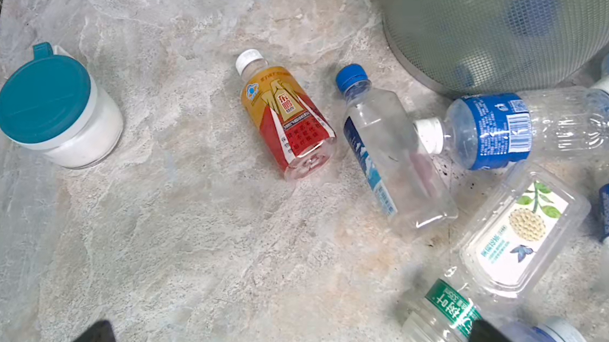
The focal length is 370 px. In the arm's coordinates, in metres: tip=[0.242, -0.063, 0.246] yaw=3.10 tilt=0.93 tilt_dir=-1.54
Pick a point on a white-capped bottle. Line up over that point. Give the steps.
White-capped bottle: pixel (511, 128)
Going straight down, the gripper lands at: (316, 327)
Error right in the image ≈ 0.168 m
Error up in the image ≈ 0.136 m
Image right, in the arm's axes = (cos(yaw), sin(yaw)) = (cos(3.10), sin(3.10)) = (-0.999, 0.042)
Image up, in the arm's axes = (-sin(yaw), cos(yaw)) = (-0.042, -0.999)
Move = error right × image right + error up × image up = 0.168 × (-0.999, 0.042) + 0.136 × (-0.042, -0.999) = (-0.174, -0.129) m
Goal = tip + move = (0.242, -0.063) + (-0.174, -0.129) = (0.068, -0.192) m
Distance to move = √((-0.174)² + (-0.129)²) = 0.217 m
Lined up before moving (within 0.02 m)? 0.217 ≥ 0.02, so no
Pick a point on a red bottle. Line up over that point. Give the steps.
Red bottle: pixel (288, 124)
Going straight down, the gripper lands at: (316, 327)
Error right in the image ≈ -0.016 m
Error up in the image ≈ 0.151 m
Image right, in the arm's axes = (cos(yaw), sin(yaw)) = (cos(3.10), sin(3.10)) = (-0.999, 0.042)
Image up, in the arm's axes = (-sin(yaw), cos(yaw)) = (-0.042, -0.999)
Move = error right × image right + error up × image up = -0.016 × (-0.999, 0.042) + 0.151 × (-0.042, -0.999) = (0.010, -0.152) m
Goal = tip + move = (0.242, -0.063) + (0.010, -0.152) = (0.252, -0.215) m
Distance to move = √(0.010² + (-0.152)²) = 0.152 m
Lined up before moving (within 0.02 m)? 0.152 ≥ 0.02, so no
